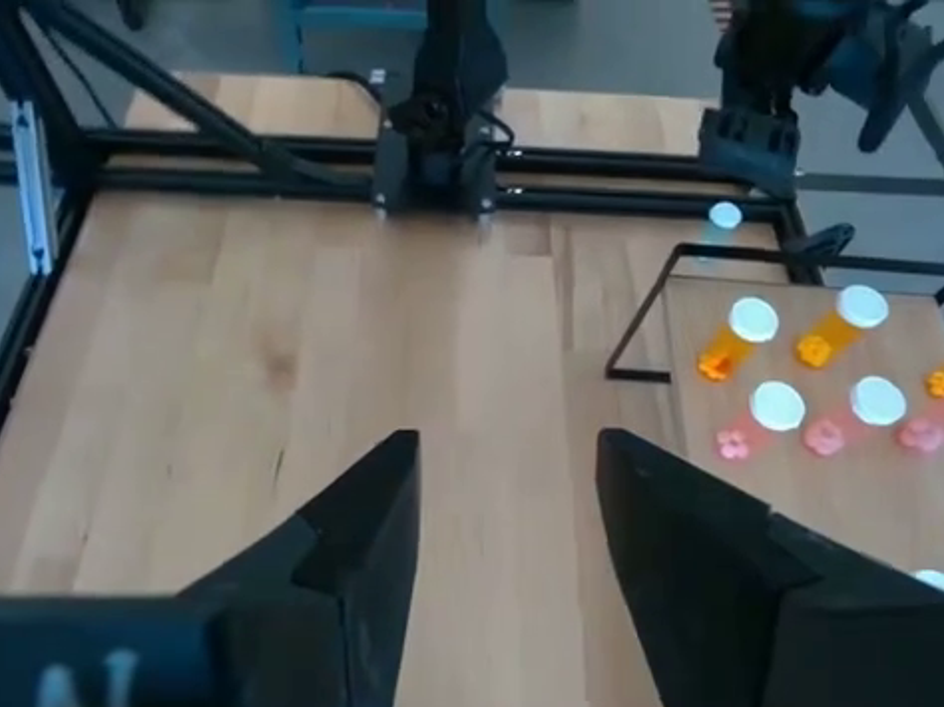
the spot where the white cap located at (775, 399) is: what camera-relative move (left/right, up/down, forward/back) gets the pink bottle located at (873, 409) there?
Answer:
Left: 5.2 cm, then up: 0.5 cm, then forward: 0.1 cm.
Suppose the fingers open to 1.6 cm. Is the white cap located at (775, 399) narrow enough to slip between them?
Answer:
No.
